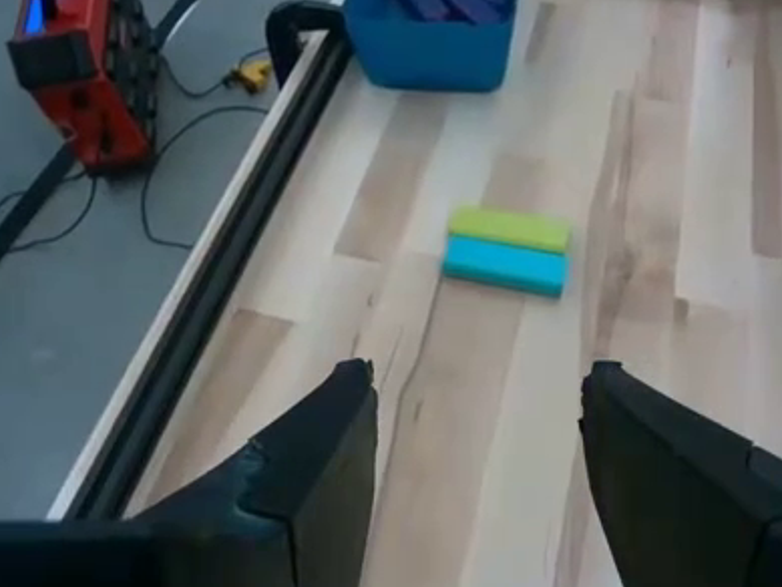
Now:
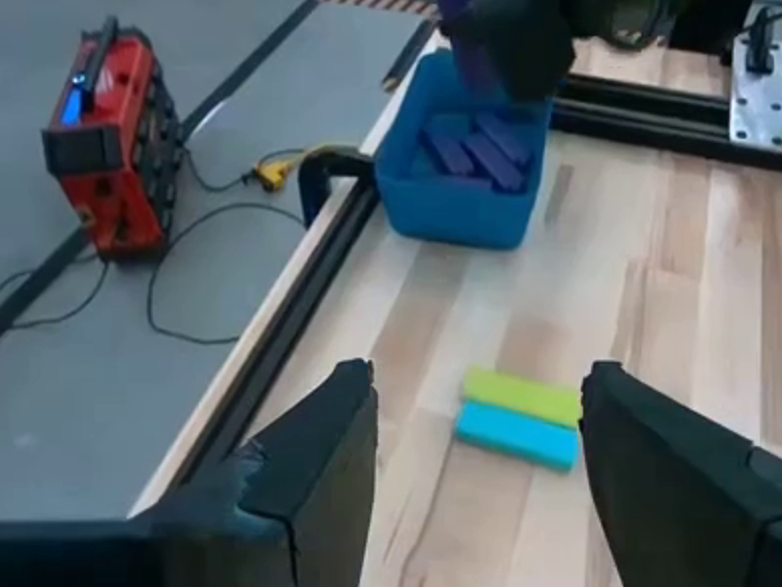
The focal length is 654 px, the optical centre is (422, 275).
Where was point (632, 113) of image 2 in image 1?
out of view
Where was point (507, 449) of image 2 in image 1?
[496, 279]
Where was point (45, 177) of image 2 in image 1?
[18, 93]
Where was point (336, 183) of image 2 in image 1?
[306, 39]
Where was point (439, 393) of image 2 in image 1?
[425, 233]
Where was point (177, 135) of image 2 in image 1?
[151, 42]
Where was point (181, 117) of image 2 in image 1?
[153, 23]
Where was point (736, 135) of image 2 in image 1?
out of view
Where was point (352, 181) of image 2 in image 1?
[323, 35]
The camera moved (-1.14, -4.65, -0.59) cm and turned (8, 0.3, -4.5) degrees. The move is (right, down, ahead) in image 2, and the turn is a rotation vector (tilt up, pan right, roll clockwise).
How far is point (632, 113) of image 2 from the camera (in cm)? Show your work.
In image 1: out of view, so can't triangulate
Depth: about 62.8 cm
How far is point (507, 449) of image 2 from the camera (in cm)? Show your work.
In image 1: (496, 279)
Lens distortion: small
Corrected for the turn = (496, 279) rotated by (-8, -0.3, 4.5) degrees = (489, 377)
Shift in y = 377 - 449 = -72 px
Pixels from centre = 377 - 275 = 102 px
Depth = (focal length * move down - pixels from centre * move ahead) / shift = (654 * (-4.65) - 102 * (-0.59)) / (-72) = (-3041.1 - (-60.18)) / (-72) = -2980.92 / (-72) = 41.4 cm
